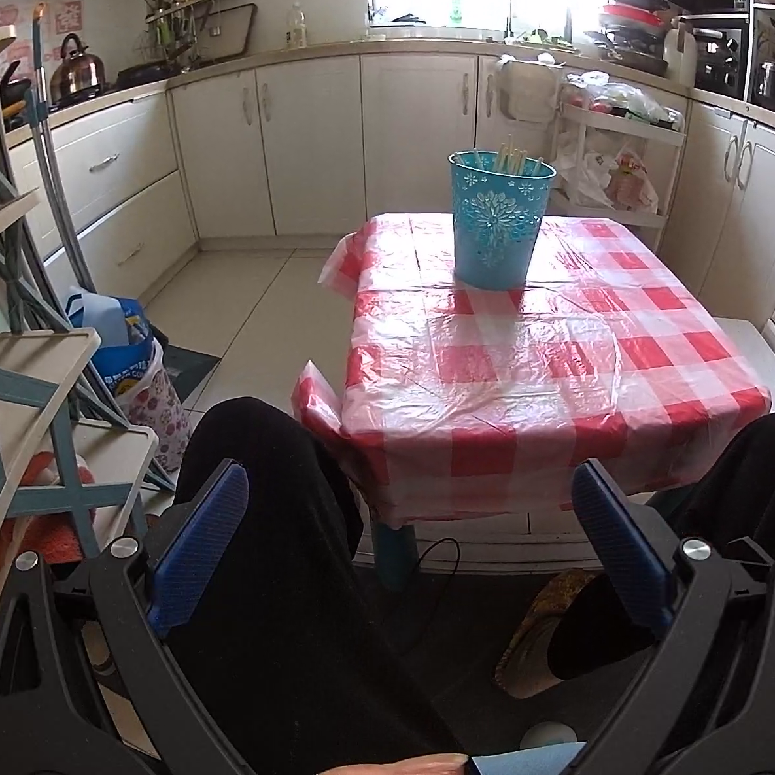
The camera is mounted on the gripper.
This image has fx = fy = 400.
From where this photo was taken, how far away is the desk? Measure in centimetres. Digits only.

37.6

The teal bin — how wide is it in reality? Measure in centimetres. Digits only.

10.9

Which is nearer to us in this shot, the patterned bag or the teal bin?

teal bin

